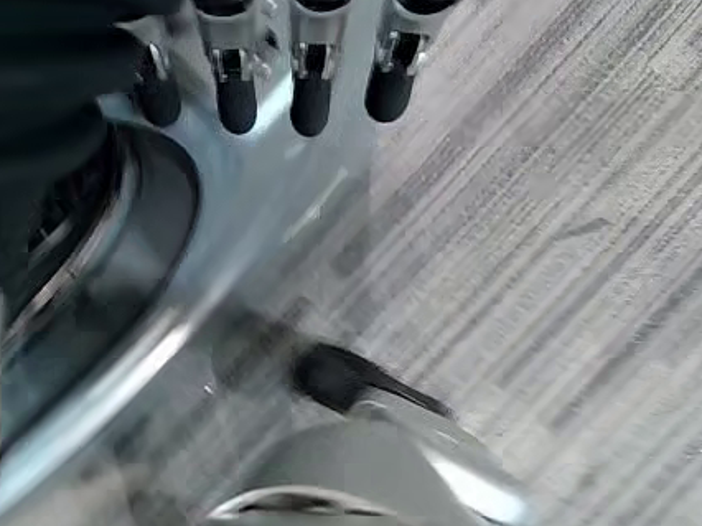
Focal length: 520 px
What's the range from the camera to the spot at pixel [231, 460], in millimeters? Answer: 600
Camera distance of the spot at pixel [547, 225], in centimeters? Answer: 61.3
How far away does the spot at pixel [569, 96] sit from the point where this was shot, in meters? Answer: 0.618
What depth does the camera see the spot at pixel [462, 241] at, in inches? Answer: 24.0
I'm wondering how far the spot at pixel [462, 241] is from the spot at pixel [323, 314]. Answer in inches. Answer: 6.9
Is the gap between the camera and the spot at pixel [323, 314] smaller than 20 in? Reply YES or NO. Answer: NO.
